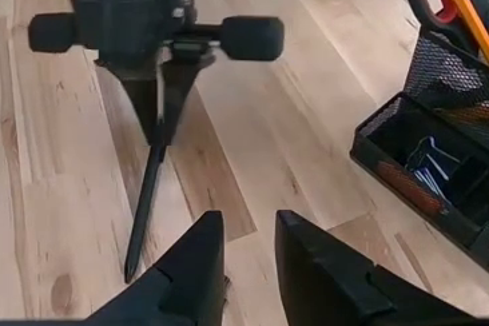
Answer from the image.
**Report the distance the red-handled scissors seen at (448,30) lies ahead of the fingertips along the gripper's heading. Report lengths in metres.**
approx. 0.176 metres

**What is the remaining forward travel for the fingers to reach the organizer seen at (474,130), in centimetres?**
approx. 18.2 centimetres

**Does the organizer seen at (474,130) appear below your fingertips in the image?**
no

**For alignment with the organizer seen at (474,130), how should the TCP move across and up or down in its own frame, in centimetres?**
16.4 centimetres right, 3.3 centimetres down

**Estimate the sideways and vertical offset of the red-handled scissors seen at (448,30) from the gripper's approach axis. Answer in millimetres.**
131 millimetres right, 33 millimetres up

